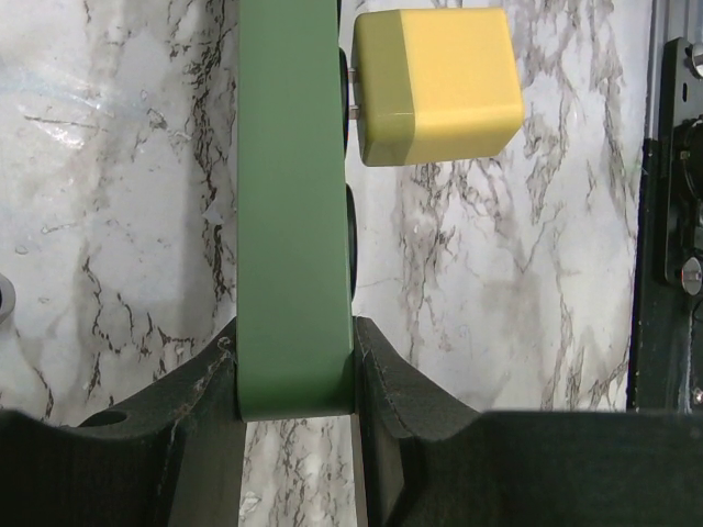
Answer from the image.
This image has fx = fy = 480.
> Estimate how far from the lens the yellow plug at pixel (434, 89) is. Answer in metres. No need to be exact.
0.14 metres
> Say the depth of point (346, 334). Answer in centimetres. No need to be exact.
12 centimetres
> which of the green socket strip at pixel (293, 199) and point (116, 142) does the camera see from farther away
Point (116, 142)
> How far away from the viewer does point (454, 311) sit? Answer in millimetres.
262 millimetres
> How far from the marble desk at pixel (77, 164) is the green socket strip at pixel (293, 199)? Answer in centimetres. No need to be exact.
10 centimetres
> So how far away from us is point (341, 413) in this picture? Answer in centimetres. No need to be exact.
12 centimetres
